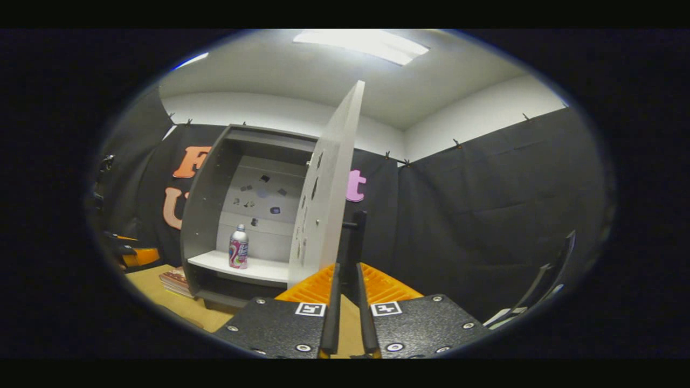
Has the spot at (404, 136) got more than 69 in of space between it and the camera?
yes
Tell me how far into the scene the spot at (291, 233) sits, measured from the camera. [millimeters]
about 784 mm
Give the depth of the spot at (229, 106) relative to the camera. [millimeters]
about 1724 mm
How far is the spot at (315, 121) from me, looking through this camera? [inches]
about 86.6 in
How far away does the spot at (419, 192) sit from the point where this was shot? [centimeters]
about 117.2 cm
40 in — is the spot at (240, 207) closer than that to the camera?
yes
